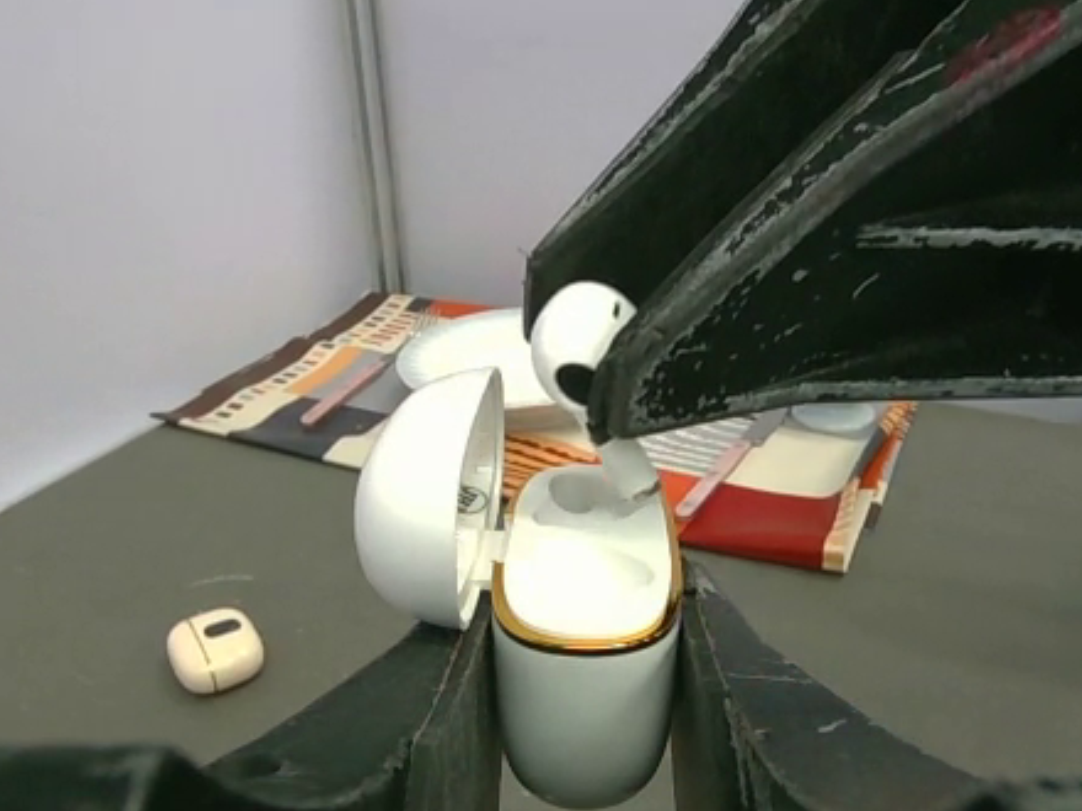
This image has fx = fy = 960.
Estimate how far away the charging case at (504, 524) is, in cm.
11.7
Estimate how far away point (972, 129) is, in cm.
11.6
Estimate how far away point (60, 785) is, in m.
0.033
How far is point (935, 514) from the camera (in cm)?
64.5
